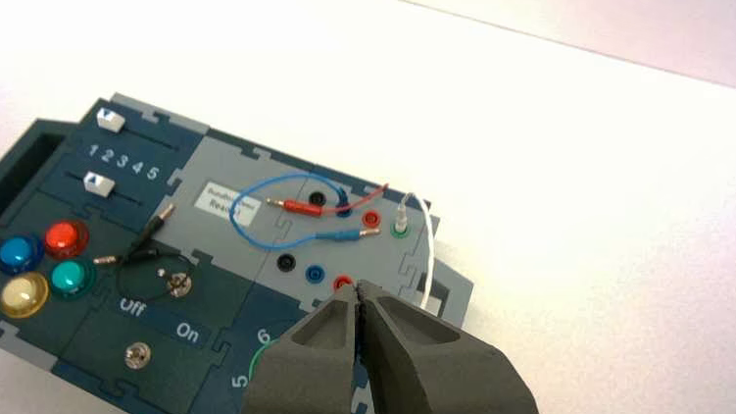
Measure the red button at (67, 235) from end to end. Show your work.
True size ≈ 2.8 cm
Opposite edges: (67, 221), (67, 257)
Apparent size = 257 − 221 = 36 px
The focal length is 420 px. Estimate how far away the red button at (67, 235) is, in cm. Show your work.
Depth = focal length × true size ÷ apparent size = 420 × 2.8 ÷ 36 = 32.7 cm
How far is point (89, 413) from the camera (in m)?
0.34
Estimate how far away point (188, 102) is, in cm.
47.6
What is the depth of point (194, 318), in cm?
29.2
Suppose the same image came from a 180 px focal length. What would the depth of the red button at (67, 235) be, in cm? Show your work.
Depth = focal length × true size ÷ apparent size = 180 × 2.8 ÷ 36 = 14.0 cm
